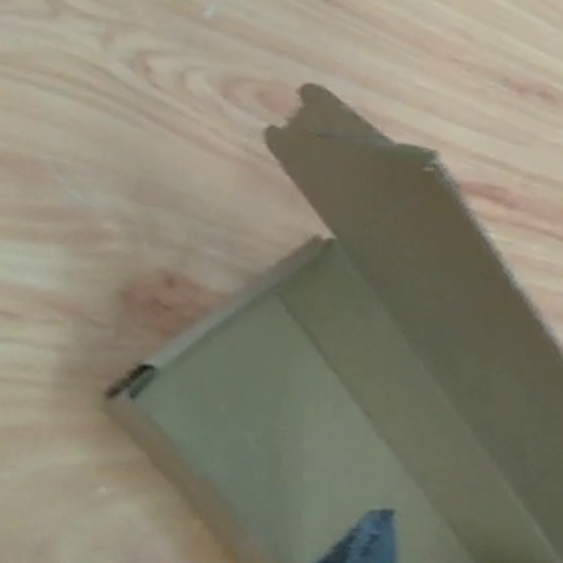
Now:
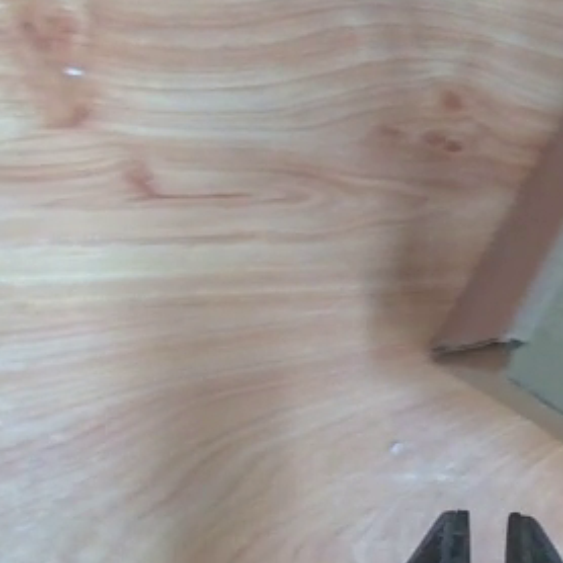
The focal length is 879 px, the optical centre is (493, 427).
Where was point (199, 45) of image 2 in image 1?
[4, 224]
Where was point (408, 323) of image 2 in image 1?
[120, 410]
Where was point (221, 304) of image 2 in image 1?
out of view
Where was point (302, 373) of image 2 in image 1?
[40, 432]
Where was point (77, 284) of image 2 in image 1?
out of view
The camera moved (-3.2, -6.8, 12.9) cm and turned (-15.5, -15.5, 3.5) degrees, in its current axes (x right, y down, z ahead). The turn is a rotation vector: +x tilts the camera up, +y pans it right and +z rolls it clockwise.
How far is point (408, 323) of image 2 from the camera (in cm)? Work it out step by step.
In image 1: (120, 410)
Lens distortion: small
Corrected for the turn = (120, 410) rotated by (15.5, 15.5, -3.5) degrees = (362, 189)
Parallax in y = 189 - 323 = -134 px
Pixels from centre = 189 - 427 = -238 px
Depth = (focal length × move down - pixels from centre × move ahead) / parallax = (879 × (-6.8) - (-238) × 12.9) / (-134) = (-5977.2 - (-3070.2)) / (-134) = -2907 / (-134) = 21.7 cm
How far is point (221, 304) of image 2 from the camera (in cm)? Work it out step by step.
In image 1: out of view, so can't triangulate
Estimated depth ≈ 20.4 cm
